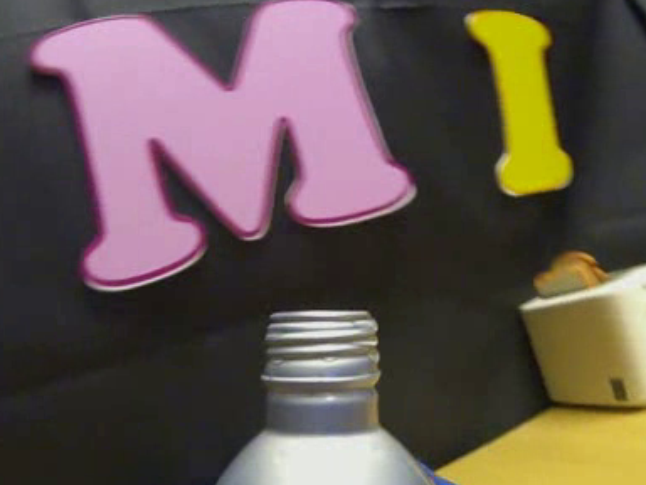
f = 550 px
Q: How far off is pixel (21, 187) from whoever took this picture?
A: ~42.3 cm
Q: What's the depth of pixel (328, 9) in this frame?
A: ~57.8 cm
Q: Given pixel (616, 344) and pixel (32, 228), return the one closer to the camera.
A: pixel (32, 228)
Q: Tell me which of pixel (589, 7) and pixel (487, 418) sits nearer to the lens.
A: pixel (487, 418)
